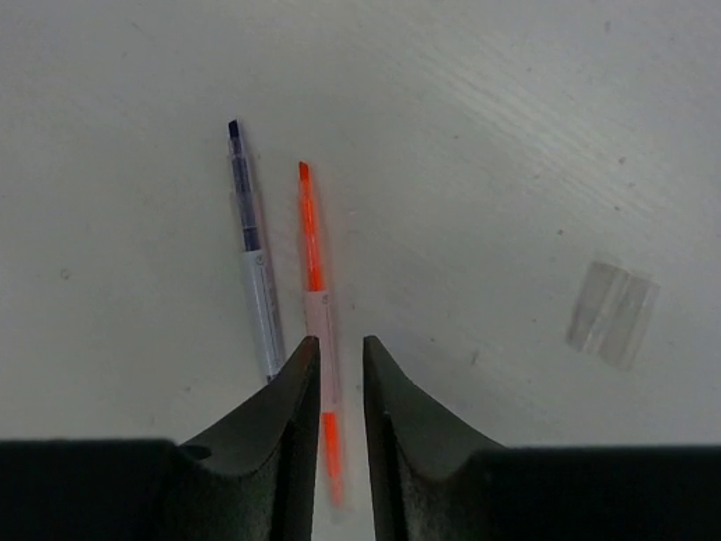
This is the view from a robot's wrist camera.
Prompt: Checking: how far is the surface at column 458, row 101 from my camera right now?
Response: 0.185 meters

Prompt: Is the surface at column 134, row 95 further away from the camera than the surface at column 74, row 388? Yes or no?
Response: No

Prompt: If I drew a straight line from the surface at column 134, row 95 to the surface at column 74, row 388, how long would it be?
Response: 0.120 meters

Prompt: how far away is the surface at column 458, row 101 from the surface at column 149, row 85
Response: 0.106 meters

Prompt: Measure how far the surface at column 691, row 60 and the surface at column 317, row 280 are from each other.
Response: 0.144 meters

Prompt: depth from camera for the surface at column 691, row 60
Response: 0.179 meters

